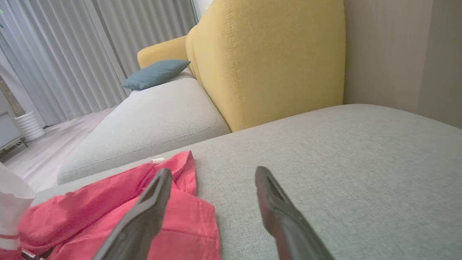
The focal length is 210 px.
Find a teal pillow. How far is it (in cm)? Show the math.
Pixel: (157, 74)
Edges: (126, 88), (187, 60)
Size in the image = √((187 - 126)² + (88 - 60)²) = 67 px
Physical size ≈ 55.4 cm
Distance from the camera = focal length · physical size / size in the image = 210 · 55.4 / 67 = 173.6 cm
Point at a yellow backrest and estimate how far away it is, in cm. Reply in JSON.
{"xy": [265, 41], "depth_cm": 45.9}
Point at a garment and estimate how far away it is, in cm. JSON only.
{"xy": [67, 225], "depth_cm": 22.6}
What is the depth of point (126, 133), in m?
0.663
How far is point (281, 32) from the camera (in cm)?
45.2
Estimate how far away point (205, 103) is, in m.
0.809
